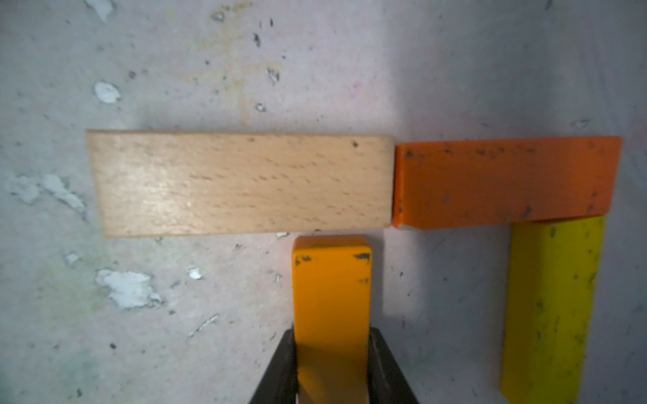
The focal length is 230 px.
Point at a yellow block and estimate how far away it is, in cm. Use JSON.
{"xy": [331, 261], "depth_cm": 7.8}
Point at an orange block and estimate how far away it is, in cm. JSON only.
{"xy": [468, 182], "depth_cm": 8.1}
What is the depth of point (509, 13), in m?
0.088
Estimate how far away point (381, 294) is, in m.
0.100
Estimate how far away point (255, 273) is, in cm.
9.2
